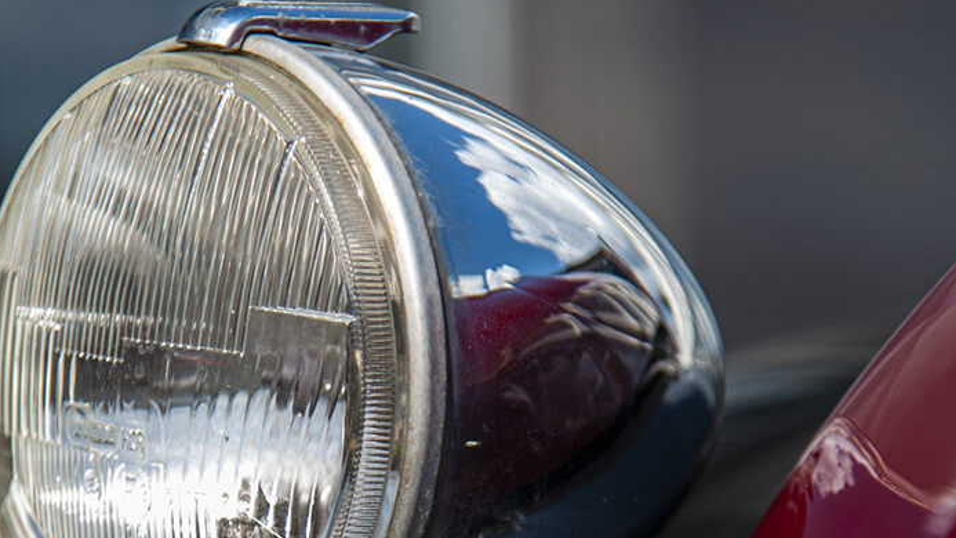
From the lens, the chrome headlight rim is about 626 millimeters away.
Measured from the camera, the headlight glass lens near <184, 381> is 676 millimeters away.
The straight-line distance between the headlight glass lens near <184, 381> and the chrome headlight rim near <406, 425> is 79 millimeters.
